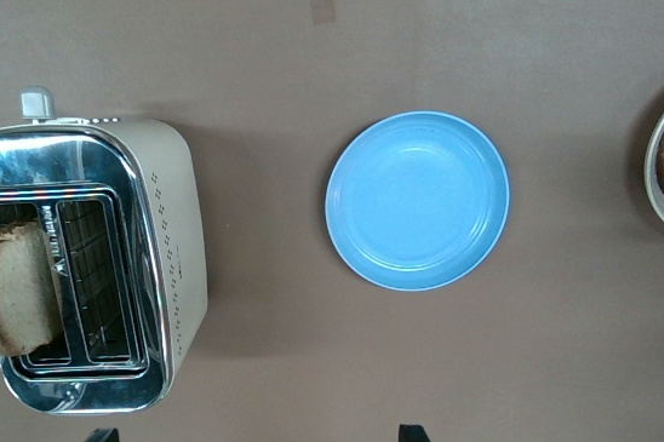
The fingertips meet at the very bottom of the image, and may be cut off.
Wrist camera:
The horizontal and vertical correction to target the toaster @ (107, 185) is 127 mm to the left and 99 mm up.
Compared with the fingertips, the blue plate @ (418, 187) sits off to the side by 150 mm to the right.
The left/right gap between the gripper fingers and the slice @ (6, 276) measures 202 mm to the left.
Viewed through the wrist-mounted camera, the slice @ (6, 276) is displaced vertically from the gripper's boresight by 32 mm up.
The slice @ (6, 276) lies ahead of the gripper tips, along the gripper axis, by 184 mm.
